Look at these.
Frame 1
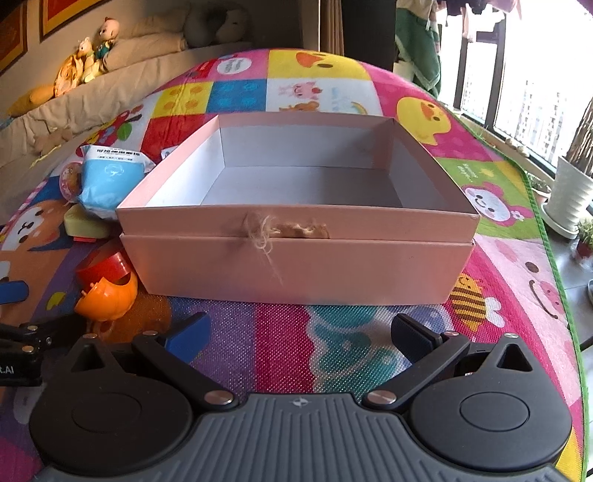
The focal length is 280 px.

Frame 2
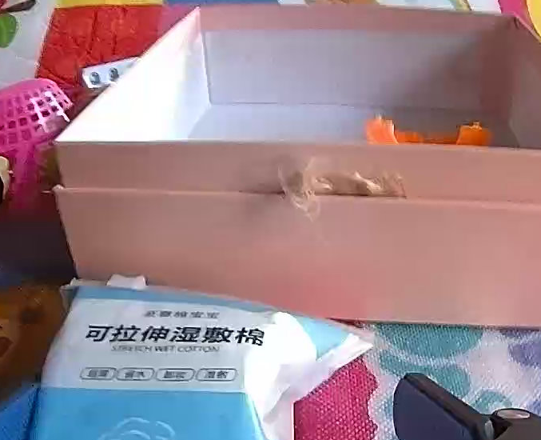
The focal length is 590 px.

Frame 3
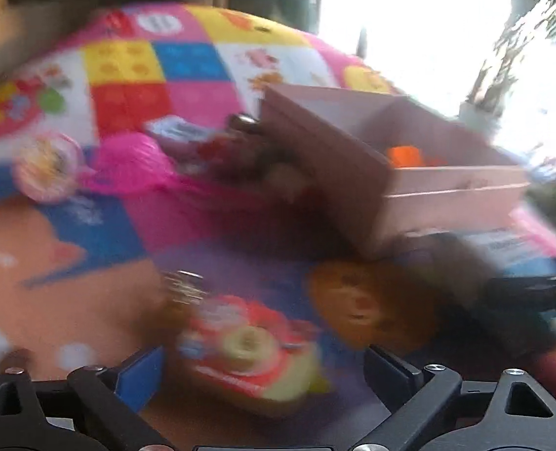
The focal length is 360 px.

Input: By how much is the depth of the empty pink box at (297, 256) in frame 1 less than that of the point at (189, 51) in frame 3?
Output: 13.2 in.
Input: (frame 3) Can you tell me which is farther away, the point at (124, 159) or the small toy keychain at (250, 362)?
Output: The point at (124, 159).
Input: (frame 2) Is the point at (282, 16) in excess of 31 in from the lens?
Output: No.
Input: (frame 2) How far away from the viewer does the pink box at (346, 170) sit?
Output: 7.0 in.
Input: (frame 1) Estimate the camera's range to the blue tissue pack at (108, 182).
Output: 7.2 in.
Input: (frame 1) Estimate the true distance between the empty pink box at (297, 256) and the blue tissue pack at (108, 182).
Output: 6.9 in.
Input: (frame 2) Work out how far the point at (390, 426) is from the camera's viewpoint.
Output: 6.7 in.
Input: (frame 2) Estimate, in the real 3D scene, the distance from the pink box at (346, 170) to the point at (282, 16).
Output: 7.7 in.
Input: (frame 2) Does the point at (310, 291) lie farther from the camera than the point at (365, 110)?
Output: No.
